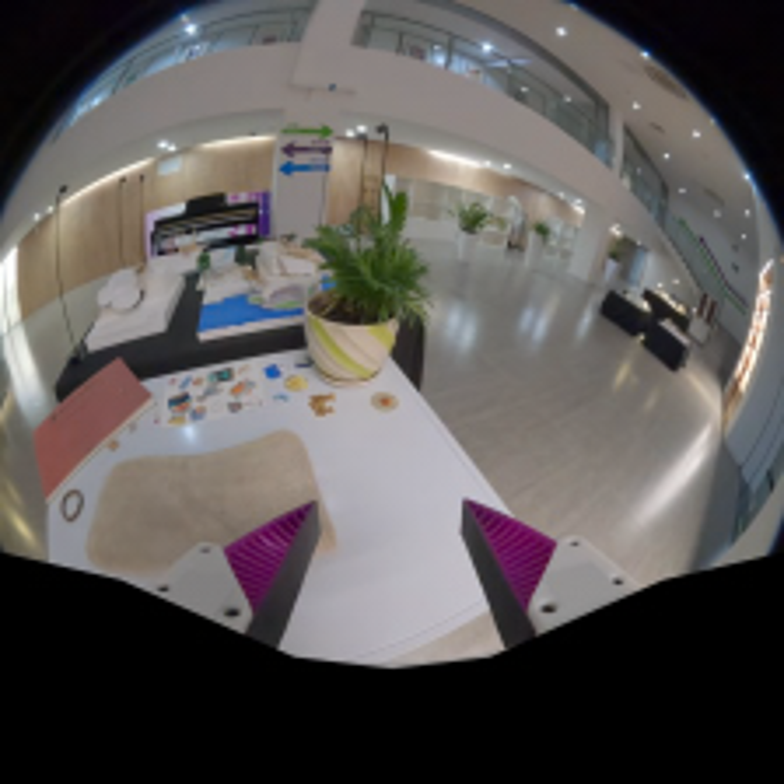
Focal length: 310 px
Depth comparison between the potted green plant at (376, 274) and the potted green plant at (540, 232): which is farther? The potted green plant at (540, 232), it's more distant.
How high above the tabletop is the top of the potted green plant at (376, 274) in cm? Its top is 30.7 centimeters up.
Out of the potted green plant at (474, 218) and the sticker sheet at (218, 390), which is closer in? The sticker sheet is nearer.
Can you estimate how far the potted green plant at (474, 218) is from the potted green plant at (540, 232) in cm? My estimate is 209.8 centimeters.
